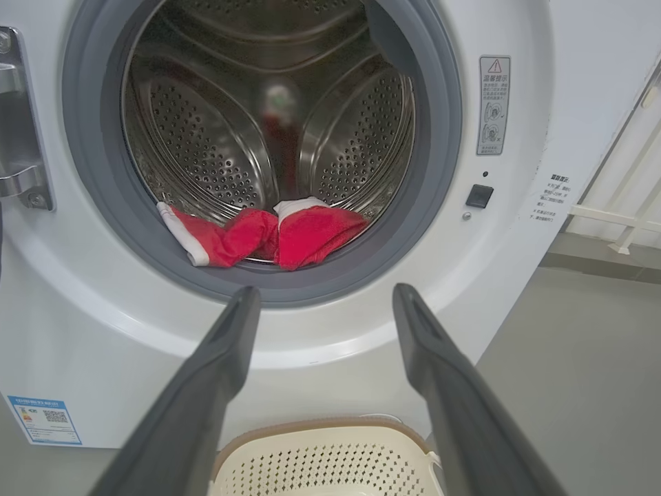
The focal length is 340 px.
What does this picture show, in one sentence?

A gripper in front of an open white washing machine with red and white cloth inside and a cream basket below.

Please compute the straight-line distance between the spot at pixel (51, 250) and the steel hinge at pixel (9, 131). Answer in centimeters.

12.0 centimeters

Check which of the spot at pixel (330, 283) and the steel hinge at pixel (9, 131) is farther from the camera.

the spot at pixel (330, 283)

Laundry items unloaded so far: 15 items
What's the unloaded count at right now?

15 items

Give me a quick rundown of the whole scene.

A white front-loading washing machine is open, with red and white fabric lying at the bottom of its metal drum. A cream perforated basket sits below the opening, and two dark gripper fingers reach in from the bottom of the view. The floor is grey, with a white railing off to the right.

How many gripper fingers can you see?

Two gripper fingers are visible.

